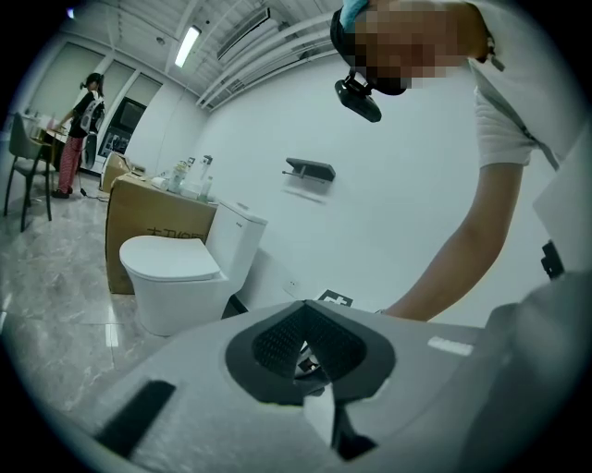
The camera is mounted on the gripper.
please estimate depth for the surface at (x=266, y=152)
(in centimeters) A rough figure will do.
The camera is 102 cm from the surface at (x=266, y=152).
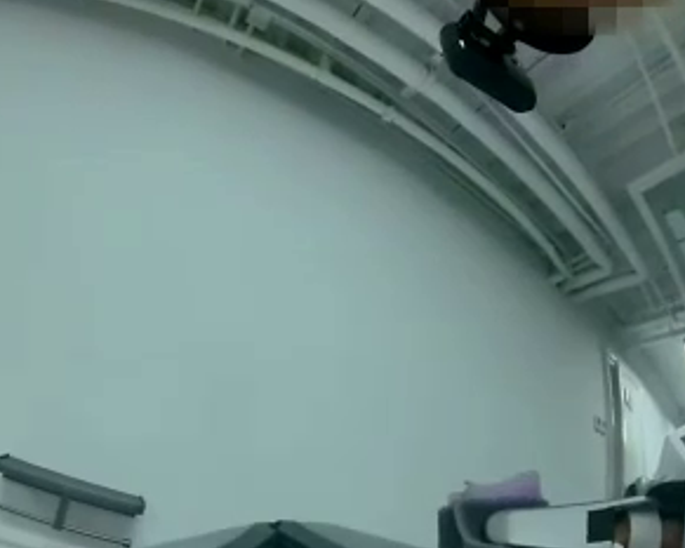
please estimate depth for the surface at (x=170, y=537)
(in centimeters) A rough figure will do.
The camera is 55 cm from the surface at (x=170, y=537).
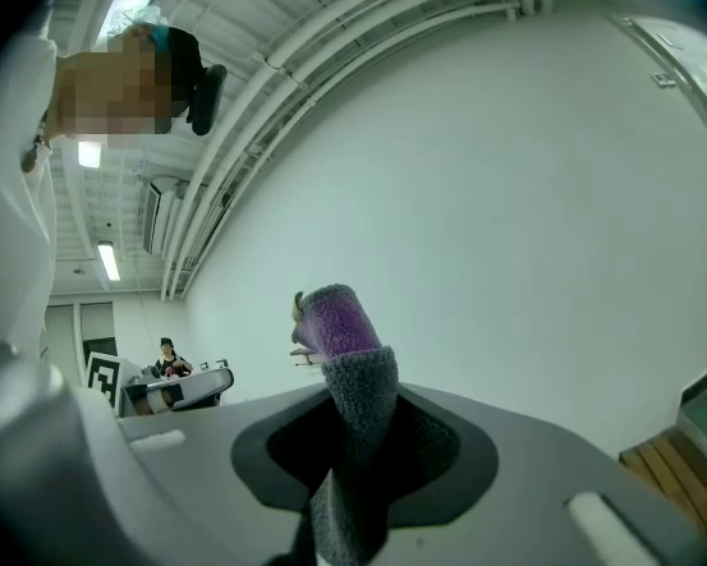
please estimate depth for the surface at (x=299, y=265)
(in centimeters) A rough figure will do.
The camera is 121 cm from the surface at (x=299, y=265).
